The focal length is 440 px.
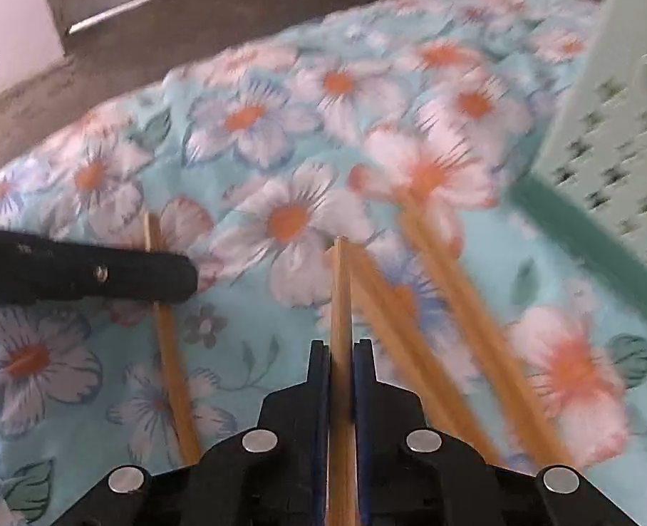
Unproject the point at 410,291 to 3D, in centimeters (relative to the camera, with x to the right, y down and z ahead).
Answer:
(3.2, 1.1, 16.1)

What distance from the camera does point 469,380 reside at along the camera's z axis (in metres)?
0.14

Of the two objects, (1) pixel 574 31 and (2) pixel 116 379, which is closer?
(2) pixel 116 379

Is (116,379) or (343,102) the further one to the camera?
(343,102)

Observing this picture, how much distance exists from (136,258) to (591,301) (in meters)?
0.18

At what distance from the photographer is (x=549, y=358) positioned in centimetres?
14.5

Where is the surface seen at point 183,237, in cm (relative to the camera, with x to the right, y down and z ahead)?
(-5.8, -1.0, 17.5)

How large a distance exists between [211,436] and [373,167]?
130 millimetres

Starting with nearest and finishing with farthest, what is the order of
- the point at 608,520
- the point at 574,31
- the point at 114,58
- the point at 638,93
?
the point at 608,520, the point at 638,93, the point at 574,31, the point at 114,58

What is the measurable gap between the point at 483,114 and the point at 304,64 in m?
0.10

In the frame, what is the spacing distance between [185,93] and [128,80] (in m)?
1.02

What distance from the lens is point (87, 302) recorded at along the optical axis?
159mm

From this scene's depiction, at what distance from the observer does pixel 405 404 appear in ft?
0.31

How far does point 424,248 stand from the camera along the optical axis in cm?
17.0

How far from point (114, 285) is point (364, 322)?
0.09 meters

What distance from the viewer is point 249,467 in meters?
0.07

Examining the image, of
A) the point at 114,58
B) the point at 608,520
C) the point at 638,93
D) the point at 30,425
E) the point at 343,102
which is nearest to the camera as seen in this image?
the point at 608,520

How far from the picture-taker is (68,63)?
1136 mm

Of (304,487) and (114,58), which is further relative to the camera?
(114,58)

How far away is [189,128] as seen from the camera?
0.21m

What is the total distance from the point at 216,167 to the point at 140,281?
7.4 centimetres

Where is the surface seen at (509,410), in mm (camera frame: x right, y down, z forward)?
(64, 52, 136)

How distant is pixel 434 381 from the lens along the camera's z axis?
0.14 meters
